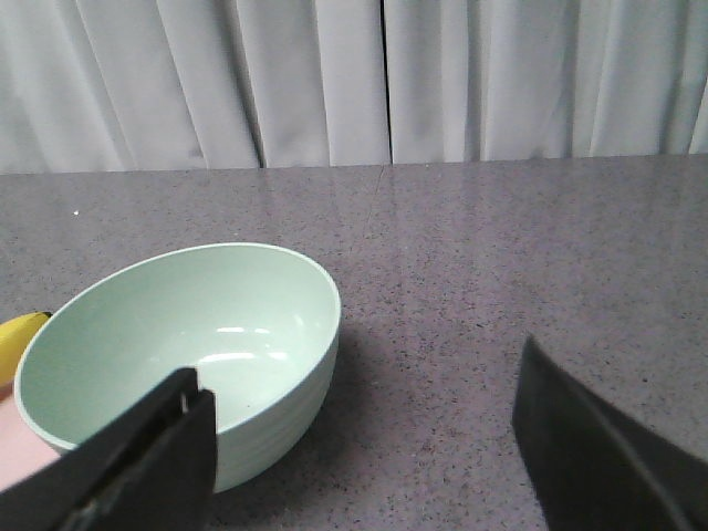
Suppose a sheet of paper hides the photo's left half. Would most of the banana be hidden?
yes
If you had to point to where the bowl located at (x=247, y=314) is, would you point right or left of centre?
left
Would swinging the camera left bring the bowl located at (x=247, y=314) closer to the middle of the image?
yes
